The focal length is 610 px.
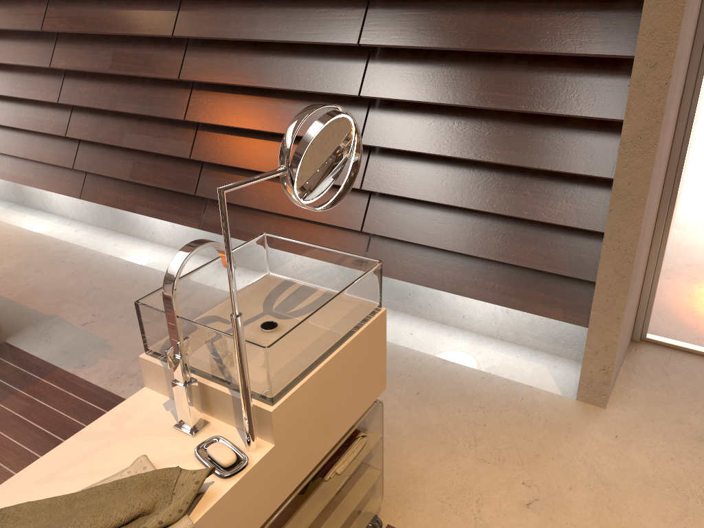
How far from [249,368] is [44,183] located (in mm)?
3300

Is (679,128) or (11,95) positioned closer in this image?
(679,128)

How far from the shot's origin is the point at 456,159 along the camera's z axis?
7.69 ft

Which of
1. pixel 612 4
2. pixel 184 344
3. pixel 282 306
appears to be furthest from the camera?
pixel 612 4

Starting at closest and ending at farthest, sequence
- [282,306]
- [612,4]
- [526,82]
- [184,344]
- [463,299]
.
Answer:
[184,344] → [282,306] → [612,4] → [526,82] → [463,299]

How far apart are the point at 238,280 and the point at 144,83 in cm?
203

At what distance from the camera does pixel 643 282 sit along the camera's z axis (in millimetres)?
2385

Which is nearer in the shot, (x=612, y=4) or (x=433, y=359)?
(x=612, y=4)

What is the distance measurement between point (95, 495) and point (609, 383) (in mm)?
1695

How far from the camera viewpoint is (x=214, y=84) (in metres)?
2.85

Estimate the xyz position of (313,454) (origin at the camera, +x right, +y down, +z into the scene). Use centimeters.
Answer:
(-8, 39, 126)

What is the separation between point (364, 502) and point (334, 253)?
28.8 inches

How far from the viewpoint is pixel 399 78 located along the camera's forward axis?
90.0 inches

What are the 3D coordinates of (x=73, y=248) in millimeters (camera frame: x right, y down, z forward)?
(-1587, -88, 3478)

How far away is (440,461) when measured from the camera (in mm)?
1914

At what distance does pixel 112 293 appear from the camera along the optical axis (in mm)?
2978

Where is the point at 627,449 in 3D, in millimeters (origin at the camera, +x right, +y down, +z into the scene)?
(877, 592, 1941)

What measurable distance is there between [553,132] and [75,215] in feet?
10.5

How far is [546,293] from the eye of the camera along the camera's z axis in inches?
90.9

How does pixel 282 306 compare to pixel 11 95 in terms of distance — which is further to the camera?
pixel 11 95

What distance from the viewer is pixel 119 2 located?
116 inches

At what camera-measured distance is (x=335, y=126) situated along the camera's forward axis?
101 centimetres

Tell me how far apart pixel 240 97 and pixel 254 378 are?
1950 mm
